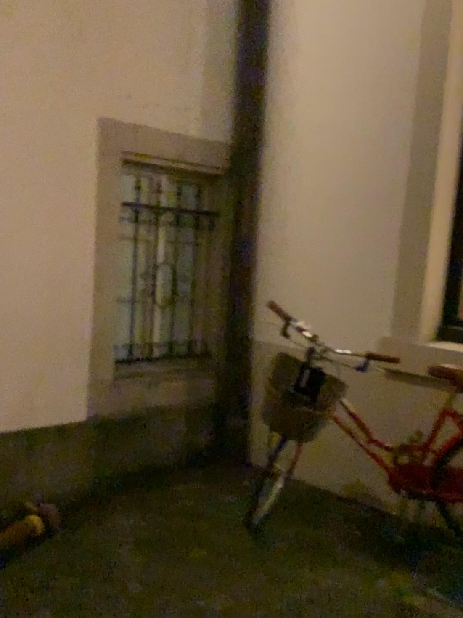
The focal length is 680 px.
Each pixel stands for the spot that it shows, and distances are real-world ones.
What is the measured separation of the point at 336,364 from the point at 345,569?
2.84 feet

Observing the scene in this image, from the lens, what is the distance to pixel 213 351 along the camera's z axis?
13.8 feet

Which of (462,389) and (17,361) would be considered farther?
(17,361)

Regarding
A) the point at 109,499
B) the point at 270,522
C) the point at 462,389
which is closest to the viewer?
the point at 462,389

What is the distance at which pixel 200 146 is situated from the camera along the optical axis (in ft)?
12.9

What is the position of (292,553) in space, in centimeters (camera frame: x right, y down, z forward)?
(27, 108, 296)

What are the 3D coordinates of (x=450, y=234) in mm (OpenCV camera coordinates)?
(1060, -358, 3319)

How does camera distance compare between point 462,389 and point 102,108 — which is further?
point 102,108

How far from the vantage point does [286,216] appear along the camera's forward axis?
12.9 ft

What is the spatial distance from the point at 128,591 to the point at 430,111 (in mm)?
2518

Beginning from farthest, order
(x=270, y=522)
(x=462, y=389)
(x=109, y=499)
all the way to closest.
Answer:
(x=109, y=499)
(x=270, y=522)
(x=462, y=389)

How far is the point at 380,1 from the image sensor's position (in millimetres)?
3437

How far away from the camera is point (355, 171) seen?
3555 millimetres

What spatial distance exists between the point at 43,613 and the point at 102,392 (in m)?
1.35

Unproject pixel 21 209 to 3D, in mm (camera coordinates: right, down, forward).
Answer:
(-1000, -471, 3211)

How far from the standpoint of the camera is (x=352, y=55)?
3560 mm

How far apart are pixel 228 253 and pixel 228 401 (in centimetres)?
92

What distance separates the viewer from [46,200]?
3299mm

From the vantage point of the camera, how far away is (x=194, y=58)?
3.83 metres

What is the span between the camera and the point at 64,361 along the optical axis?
3.47 m

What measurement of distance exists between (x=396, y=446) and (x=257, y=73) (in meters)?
2.29

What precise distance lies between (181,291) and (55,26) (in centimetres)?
167
